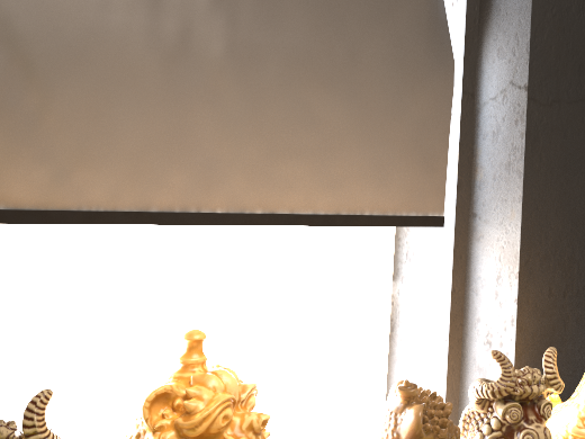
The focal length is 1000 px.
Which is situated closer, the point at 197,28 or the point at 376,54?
the point at 197,28

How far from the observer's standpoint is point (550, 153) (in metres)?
2.64

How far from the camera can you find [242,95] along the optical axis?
2410 mm

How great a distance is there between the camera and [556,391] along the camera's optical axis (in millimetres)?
2115

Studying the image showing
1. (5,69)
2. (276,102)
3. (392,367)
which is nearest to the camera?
(5,69)

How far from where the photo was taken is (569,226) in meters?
2.70

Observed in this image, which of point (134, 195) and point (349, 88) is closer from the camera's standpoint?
point (134, 195)

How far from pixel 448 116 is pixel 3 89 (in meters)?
1.20

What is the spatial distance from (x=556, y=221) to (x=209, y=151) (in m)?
0.97

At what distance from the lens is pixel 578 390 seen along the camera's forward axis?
2.30m

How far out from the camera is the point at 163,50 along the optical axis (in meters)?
2.30

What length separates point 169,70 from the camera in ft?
7.58

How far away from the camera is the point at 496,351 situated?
6.81 feet

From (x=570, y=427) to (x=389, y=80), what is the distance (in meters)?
0.97

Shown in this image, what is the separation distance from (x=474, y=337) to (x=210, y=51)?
1087mm

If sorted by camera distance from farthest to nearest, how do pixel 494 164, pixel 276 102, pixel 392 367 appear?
pixel 392 367, pixel 494 164, pixel 276 102

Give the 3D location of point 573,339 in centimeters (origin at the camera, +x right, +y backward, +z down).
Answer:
(77, -274, 33)

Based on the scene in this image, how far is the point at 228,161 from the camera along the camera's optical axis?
2.42 meters

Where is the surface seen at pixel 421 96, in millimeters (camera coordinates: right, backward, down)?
(349, -2674, -333)

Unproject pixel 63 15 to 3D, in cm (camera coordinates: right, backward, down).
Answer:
(-50, -218, -45)

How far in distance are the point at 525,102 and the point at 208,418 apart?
1350 millimetres

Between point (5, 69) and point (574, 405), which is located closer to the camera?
point (5, 69)

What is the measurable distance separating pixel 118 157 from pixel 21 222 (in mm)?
251
